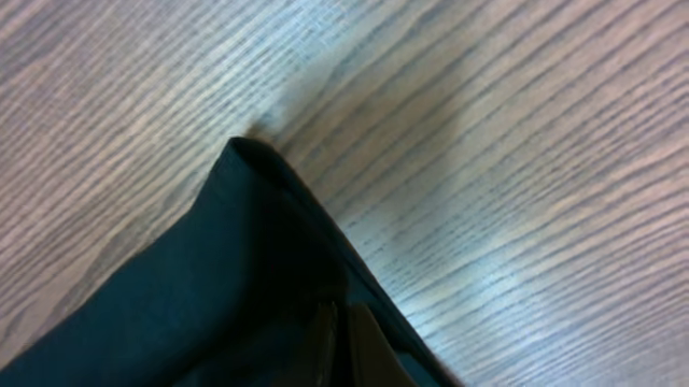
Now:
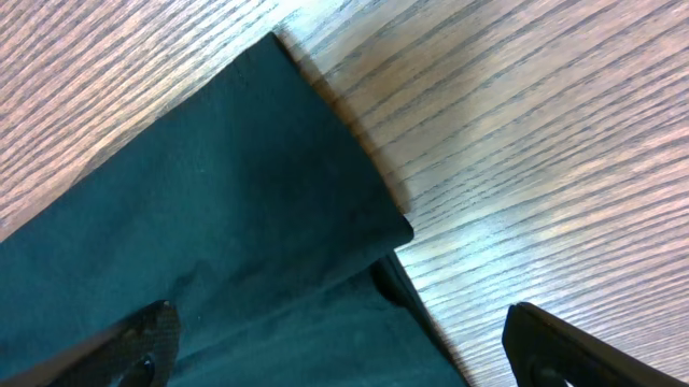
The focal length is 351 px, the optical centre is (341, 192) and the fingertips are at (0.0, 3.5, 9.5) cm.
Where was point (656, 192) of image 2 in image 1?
[631, 219]
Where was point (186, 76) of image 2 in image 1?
[190, 163]
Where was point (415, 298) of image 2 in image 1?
[420, 345]
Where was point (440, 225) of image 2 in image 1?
[438, 271]
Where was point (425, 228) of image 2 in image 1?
[424, 276]
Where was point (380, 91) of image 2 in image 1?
[365, 158]
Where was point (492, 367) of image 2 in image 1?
out of view
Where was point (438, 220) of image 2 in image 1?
[435, 267]
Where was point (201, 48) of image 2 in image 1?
[201, 139]
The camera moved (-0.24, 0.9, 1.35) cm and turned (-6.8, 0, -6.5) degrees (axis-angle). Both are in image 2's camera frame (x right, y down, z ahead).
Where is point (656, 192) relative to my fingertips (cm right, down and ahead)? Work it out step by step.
Same point in image 1: (631, 219)
Lens distortion: small
With the camera's turn undone = (631, 219) rotated by (6.8, 0, 6.5) degrees = (626, 210)
Parallax in x = 626 − 656 = -30 px
Pixels from centre = 626 − 341 = 285 px
Depth = (focal length × move right − pixels from centre × move ahead) ÷ parallax = (351 × (-0.24) − 285 × 1.35) ÷ (-30) = (-84.24 − 384.75) ÷ (-30) = -468.99 ÷ (-30) = 15.6 cm
Right of the camera ≈ 14.2 cm
Down from the camera ≈ 0.0 cm
From the fingertips = (right, down, depth) − fingertips = (14.2, 0.0, 15.6) − (0.0, 3.5, 9.5) = (14.2, -3.5, 6.1) cm
Is that point where the fingertips would close? no
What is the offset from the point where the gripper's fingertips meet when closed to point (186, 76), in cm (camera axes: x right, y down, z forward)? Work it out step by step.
Same point in image 1: (190, 163)
Lens distortion: small
With the camera's turn undone = (190, 163) rotated by (6.8, 0, 6.5) degrees = (194, 103)
Parallax in y = 103 − 76 = 27 px
Pixels from centre = 103 − 192 = -89 px
Depth = (focal length × move down − pixels from centre × move ahead) ÷ parallax = (351 × 0.9 − (-89) × 1.35) ÷ 27 = (315.9 − (-120.15)) ÷ 27 = 436.05 ÷ 27 = 16.2 cm
Right of the camera = (x − centre x) × depth ÷ focal length = (186 − 341) × 16.2 ÷ 351 = -7.2 cm
Down from the camera = (y − centre y) × depth ÷ focal length = (76 − 192) × 16.2 ÷ 351 = -5.4 cm
From the fingertips = (right, down, depth) − fingertips = (-7.2, -5.4, 16.2) − (0.0, 3.5, 9.5) = (-7.2, -8.9, 6.7) cm
Is that point where the fingertips would close? no
